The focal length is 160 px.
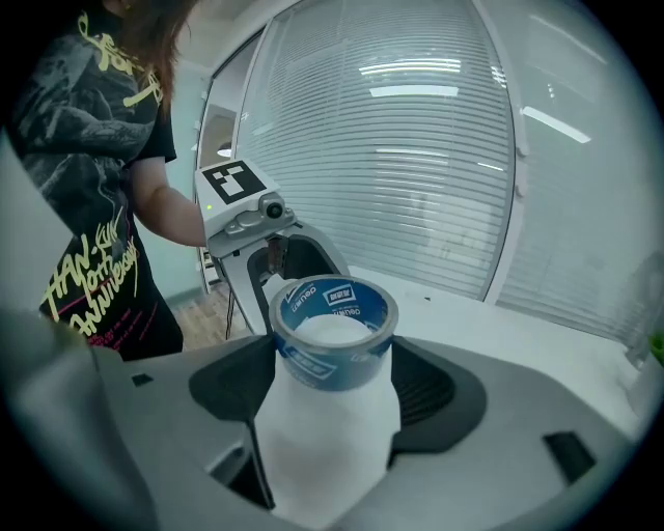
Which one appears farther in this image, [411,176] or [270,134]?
[270,134]

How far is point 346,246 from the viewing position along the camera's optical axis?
1.592ft

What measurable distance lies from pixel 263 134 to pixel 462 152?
0.739m

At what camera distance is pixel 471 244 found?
1.028 ft

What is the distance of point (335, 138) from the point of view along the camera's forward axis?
0.411 meters

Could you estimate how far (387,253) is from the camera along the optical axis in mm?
428

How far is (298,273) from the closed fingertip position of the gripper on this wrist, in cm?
10.9

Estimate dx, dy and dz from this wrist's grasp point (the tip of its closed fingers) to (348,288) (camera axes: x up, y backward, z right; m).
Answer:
(0.029, -0.030, 0.020)

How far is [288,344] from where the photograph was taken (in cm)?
8.7

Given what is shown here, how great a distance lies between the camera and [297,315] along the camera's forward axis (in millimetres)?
126

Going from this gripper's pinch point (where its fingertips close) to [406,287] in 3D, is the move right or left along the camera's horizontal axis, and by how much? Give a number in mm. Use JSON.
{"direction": "right", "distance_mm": 184}

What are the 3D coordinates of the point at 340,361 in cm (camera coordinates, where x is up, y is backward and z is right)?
(-5.9, -8.4, 0.5)

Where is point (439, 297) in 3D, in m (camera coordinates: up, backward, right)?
(-0.083, -0.324, 0.251)

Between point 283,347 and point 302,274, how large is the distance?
0.383 ft

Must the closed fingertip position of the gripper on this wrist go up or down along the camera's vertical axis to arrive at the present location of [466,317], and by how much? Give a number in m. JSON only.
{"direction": "down", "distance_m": 0.060}

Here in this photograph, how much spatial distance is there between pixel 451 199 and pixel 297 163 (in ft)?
1.636

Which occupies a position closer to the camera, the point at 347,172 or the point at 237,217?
the point at 237,217

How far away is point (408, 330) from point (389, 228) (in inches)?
10.89

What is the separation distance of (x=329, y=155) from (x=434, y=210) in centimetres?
34.9

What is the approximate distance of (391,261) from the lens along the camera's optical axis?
0.428 m

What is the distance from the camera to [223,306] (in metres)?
1.229

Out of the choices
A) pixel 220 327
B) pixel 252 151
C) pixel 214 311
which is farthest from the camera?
pixel 214 311

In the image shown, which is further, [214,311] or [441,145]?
[214,311]

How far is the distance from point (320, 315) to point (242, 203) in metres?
0.130

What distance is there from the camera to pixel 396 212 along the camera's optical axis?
0.389 m

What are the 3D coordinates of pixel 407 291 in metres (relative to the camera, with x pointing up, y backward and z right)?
(-0.069, -0.340, 0.172)

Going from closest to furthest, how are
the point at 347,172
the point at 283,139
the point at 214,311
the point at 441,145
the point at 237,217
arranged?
the point at 237,217, the point at 441,145, the point at 347,172, the point at 283,139, the point at 214,311
